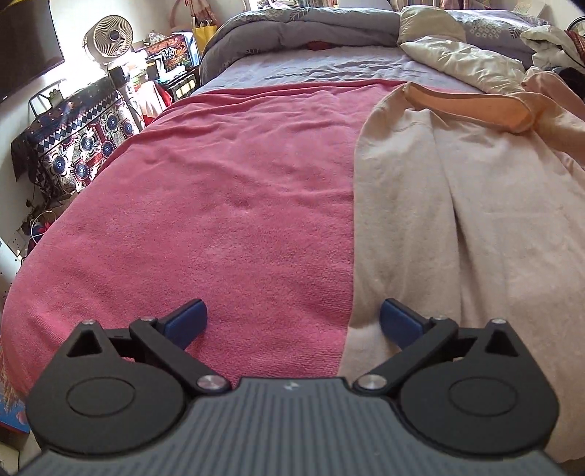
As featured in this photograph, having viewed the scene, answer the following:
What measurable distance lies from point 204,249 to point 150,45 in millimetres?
1981

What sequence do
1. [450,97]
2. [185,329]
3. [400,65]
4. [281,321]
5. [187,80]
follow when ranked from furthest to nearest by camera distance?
[187,80], [400,65], [450,97], [281,321], [185,329]

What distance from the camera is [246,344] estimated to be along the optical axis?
138mm

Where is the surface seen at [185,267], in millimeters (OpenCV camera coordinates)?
(-76, 21, 181)

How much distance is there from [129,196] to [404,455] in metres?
0.310

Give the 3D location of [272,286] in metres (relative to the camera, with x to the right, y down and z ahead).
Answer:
(-0.013, 0.029, 0.163)

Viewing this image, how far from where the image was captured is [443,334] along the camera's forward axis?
77mm

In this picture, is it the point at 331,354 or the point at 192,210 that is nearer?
the point at 331,354

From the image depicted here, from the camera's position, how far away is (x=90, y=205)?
25.1 cm

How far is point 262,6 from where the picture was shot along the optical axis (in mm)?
1909

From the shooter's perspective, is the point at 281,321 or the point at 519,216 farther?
the point at 519,216

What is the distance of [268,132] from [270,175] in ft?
0.333

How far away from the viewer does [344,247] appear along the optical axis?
17.5 centimetres

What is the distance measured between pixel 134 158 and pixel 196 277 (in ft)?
0.830

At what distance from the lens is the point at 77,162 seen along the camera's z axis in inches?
36.06

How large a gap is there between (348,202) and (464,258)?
3.80 inches

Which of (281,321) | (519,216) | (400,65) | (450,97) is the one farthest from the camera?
(400,65)

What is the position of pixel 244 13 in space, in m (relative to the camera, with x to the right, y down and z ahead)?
(-0.192, -0.872, 0.784)

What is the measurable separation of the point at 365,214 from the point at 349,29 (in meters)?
0.931

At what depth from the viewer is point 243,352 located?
0.443 ft

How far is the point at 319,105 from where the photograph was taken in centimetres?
36.9

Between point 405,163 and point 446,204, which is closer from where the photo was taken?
point 446,204

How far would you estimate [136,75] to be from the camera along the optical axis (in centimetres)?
125.7
